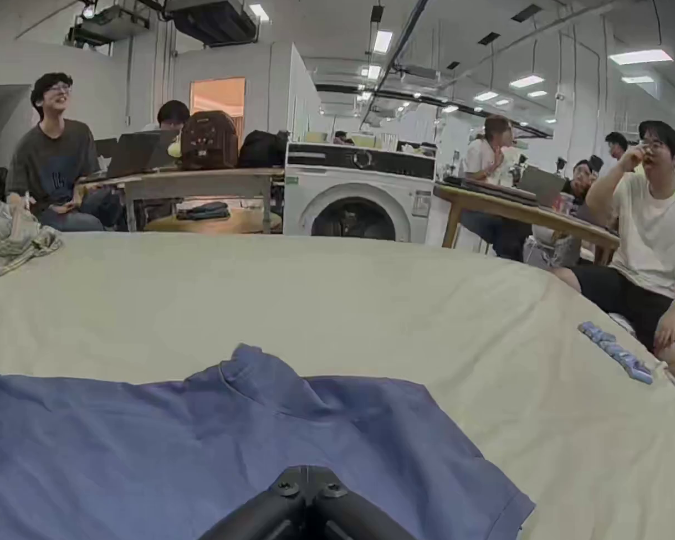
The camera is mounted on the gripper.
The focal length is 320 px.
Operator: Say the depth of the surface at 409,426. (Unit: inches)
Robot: about 9.6 inches
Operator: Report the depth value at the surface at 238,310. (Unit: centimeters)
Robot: about 42.0 centimeters
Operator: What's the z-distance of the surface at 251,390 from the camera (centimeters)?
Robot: about 26.4 centimeters
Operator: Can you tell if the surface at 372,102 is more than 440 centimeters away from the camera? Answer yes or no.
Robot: yes
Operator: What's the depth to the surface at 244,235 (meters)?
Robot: about 0.860 meters
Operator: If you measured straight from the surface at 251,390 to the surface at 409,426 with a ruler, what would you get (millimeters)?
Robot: about 146 millimeters
